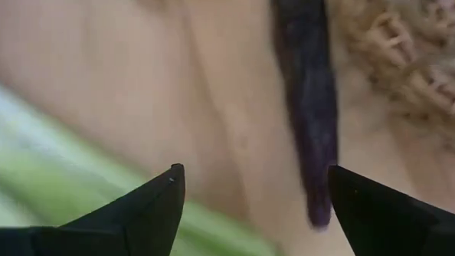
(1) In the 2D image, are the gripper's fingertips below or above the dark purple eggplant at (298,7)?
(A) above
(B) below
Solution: B
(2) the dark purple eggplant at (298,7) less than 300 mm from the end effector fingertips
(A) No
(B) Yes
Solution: B
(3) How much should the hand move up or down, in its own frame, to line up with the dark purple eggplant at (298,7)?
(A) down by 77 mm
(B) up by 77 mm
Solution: B
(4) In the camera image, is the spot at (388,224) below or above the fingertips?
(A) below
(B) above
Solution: A
